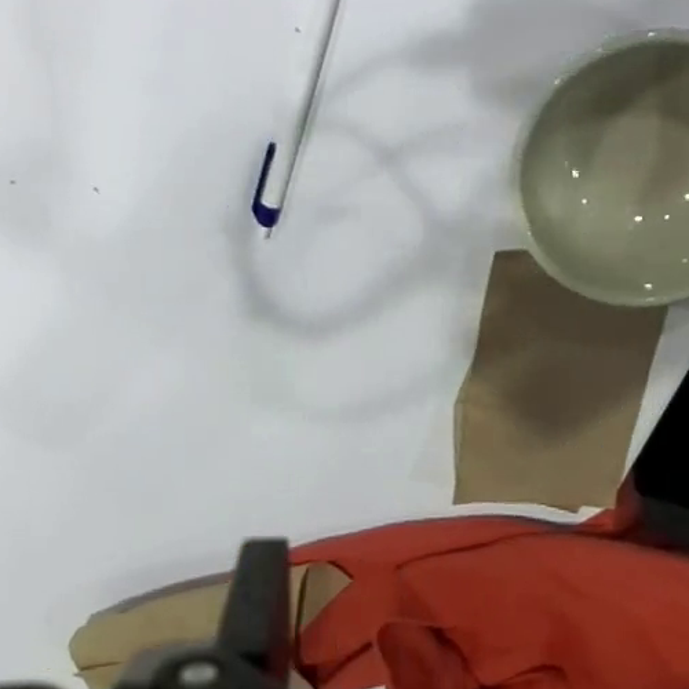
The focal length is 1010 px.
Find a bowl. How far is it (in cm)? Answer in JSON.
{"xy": [657, 157], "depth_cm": 52.0}
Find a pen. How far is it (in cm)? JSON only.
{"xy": [290, 139], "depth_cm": 53.5}
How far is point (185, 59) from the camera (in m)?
0.515
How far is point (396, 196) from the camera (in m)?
0.547
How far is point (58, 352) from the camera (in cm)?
62.2
